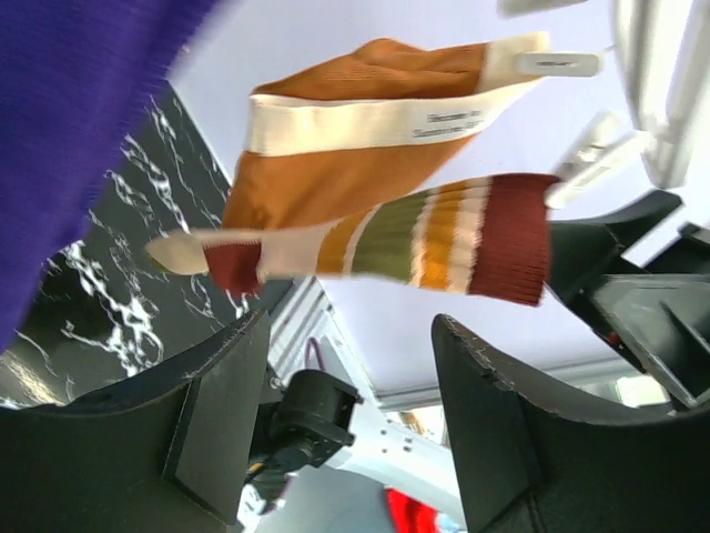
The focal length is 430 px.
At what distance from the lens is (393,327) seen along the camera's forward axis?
2.479 feet

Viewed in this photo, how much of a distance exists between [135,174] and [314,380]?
29.5 cm

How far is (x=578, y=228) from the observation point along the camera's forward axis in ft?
0.922

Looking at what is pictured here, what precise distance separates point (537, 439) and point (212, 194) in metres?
0.563

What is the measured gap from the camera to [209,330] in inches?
19.84

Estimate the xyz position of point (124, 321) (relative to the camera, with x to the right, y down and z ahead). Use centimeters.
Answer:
(-22.2, 4.9, 41.2)

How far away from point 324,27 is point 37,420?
0.584 meters

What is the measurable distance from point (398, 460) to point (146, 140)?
0.445 meters

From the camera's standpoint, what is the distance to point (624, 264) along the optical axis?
0.941 ft

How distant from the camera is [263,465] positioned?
1.448 feet

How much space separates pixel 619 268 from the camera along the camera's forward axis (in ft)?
0.938

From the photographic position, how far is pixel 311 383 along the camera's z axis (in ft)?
1.409

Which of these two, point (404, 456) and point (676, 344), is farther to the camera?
point (404, 456)

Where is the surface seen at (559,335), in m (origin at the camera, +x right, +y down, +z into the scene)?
(0.327, 0.105, 0.693)

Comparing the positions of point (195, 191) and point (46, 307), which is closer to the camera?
point (46, 307)

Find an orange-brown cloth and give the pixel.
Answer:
(355, 123)

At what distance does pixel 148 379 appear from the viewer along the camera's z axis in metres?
0.086

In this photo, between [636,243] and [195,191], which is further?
[195,191]
